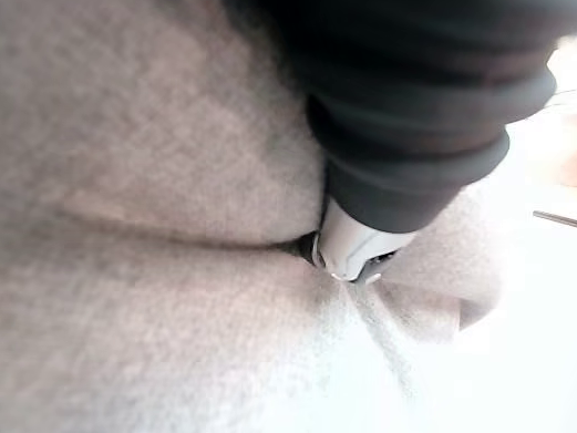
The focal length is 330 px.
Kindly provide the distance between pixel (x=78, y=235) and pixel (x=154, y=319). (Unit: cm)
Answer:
2 cm.
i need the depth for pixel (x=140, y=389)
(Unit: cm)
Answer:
6 cm.
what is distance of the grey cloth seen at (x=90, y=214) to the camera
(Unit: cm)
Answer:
6 cm.
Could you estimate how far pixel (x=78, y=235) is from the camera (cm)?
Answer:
6 cm.
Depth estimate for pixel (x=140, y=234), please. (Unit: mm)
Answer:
67 mm.
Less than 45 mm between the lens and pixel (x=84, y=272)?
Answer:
No.
